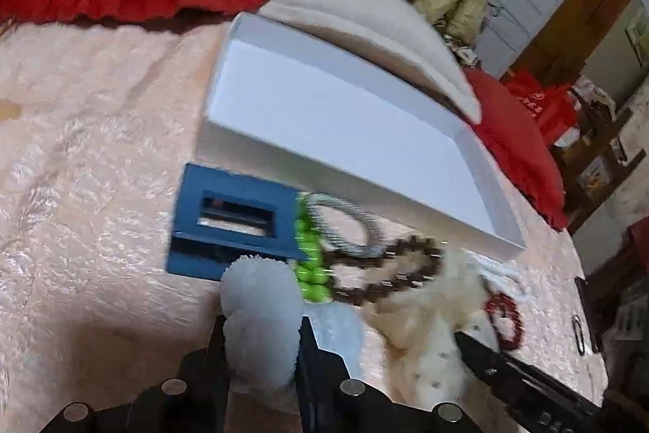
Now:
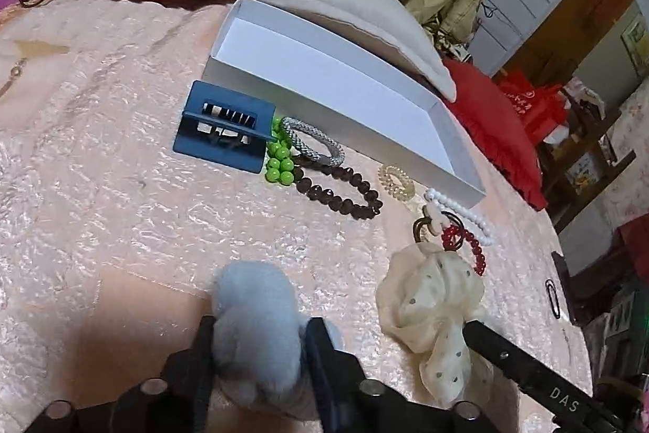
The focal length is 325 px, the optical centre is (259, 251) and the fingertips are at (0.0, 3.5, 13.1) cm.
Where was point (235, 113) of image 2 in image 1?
[246, 207]
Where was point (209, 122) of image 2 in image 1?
[212, 231]
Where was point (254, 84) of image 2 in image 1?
[267, 155]
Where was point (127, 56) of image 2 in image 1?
[94, 117]
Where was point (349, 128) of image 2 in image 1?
[385, 199]
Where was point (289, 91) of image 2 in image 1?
[313, 162]
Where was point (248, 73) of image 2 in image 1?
[259, 141]
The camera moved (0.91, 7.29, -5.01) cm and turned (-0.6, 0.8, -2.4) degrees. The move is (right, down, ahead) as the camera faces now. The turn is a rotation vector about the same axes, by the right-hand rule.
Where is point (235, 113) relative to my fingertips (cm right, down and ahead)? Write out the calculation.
In image 1: (246, 207)
Lens distortion: too large to triangulate
Depth ≈ 21.5 cm
Right of the camera ≈ -1.7 cm
Down from the camera ≈ -9.8 cm
Offset = (right, down, depth) - fingertips = (-1.7, -9.8, 21.5) - (0.0, 3.5, 13.1) = (-1.7, -13.3, 8.4) cm
Between the fingers? no
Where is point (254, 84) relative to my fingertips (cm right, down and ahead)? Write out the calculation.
In image 1: (267, 155)
Lens distortion: too large to triangulate
Depth ≈ 23.3 cm
Right of the camera ≈ -0.4 cm
Down from the camera ≈ -13.2 cm
Offset = (right, down, depth) - fingertips = (-0.4, -13.2, 23.3) - (0.0, 3.5, 13.1) = (-0.4, -16.7, 10.2) cm
Between the fingers? no
